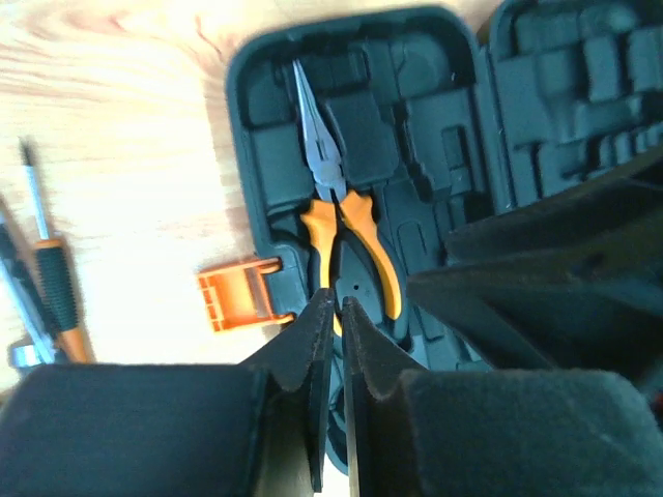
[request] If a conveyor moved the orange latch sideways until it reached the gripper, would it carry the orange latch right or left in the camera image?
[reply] right
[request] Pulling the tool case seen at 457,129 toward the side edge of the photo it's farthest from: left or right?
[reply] left
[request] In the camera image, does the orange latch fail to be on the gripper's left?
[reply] no
